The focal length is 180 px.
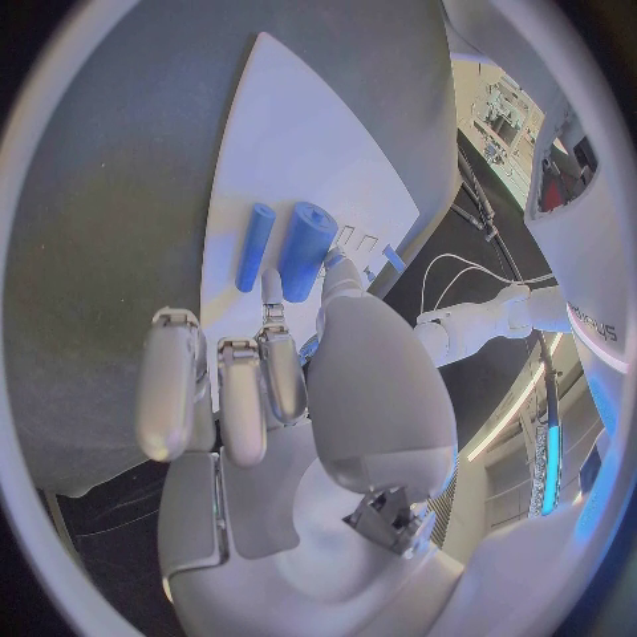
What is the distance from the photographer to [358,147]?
11.2 cm

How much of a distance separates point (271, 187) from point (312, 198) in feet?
0.120

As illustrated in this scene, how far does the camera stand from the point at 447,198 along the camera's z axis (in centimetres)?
42.5

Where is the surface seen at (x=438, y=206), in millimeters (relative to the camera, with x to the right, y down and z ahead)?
(362, -255, 400)

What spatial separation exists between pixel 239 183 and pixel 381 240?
0.780 ft

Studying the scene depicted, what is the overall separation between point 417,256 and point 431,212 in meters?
0.303

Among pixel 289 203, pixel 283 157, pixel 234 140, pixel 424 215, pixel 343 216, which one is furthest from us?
pixel 424 215

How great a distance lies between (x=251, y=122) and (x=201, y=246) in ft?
0.206

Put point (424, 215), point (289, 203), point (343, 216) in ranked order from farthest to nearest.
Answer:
point (424, 215)
point (343, 216)
point (289, 203)

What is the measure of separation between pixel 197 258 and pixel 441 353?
1.466ft

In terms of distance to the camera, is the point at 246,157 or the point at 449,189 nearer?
the point at 246,157

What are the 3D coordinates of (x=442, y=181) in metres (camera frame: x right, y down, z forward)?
(0.289, -0.242, 0.290)

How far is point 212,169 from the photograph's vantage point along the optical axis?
69mm

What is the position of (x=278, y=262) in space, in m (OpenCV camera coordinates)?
(-0.028, -0.036, 0.142)

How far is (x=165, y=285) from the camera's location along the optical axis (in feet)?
0.293

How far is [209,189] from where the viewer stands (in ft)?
0.244

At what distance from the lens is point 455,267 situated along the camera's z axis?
585 millimetres

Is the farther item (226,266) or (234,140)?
(226,266)

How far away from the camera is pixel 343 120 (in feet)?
0.287

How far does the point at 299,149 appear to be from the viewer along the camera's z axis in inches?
3.42

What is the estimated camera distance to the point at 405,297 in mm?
728

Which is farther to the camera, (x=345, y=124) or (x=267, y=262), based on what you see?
(x=267, y=262)

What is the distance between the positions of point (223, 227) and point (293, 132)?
59mm
